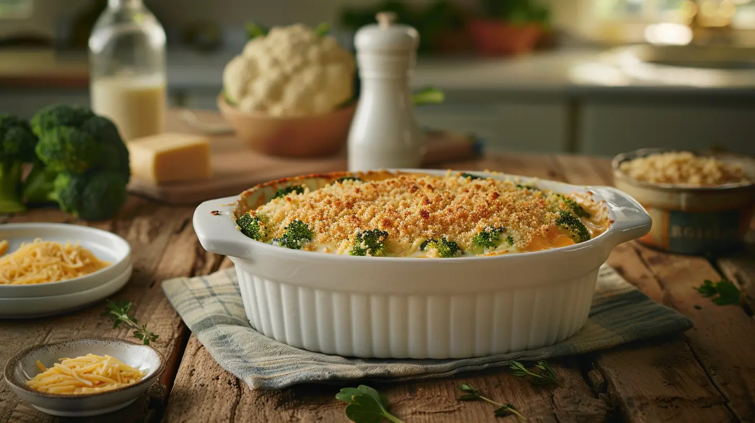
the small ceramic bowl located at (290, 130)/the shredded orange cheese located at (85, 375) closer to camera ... the shredded orange cheese
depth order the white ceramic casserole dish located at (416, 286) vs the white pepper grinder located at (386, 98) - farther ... the white pepper grinder
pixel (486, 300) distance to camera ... 79.7 cm
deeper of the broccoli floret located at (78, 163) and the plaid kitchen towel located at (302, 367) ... the broccoli floret
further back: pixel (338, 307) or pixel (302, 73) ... pixel (302, 73)
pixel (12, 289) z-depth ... 85.9 cm
